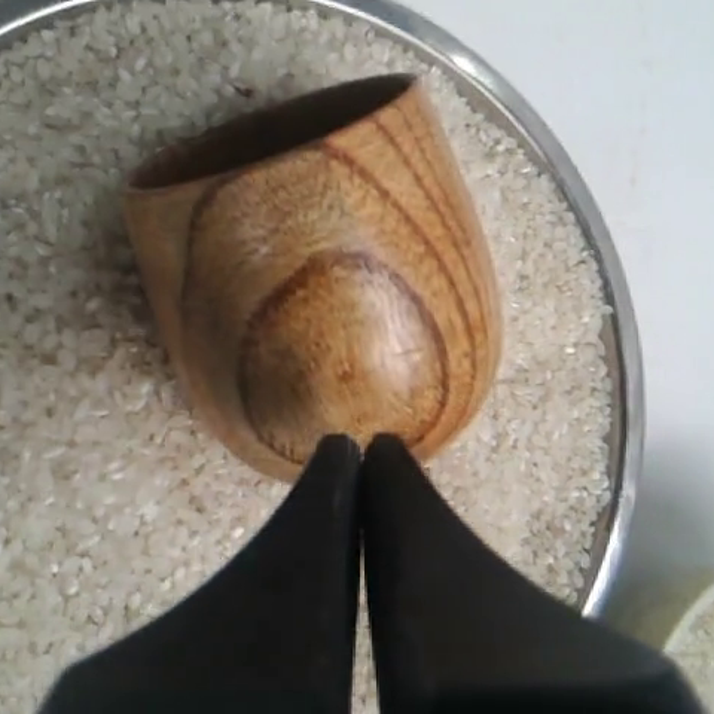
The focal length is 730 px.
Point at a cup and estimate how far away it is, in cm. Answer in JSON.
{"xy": [322, 253], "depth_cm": 12.9}
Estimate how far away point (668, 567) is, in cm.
27.2
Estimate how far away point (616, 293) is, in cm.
22.6
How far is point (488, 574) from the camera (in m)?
0.077
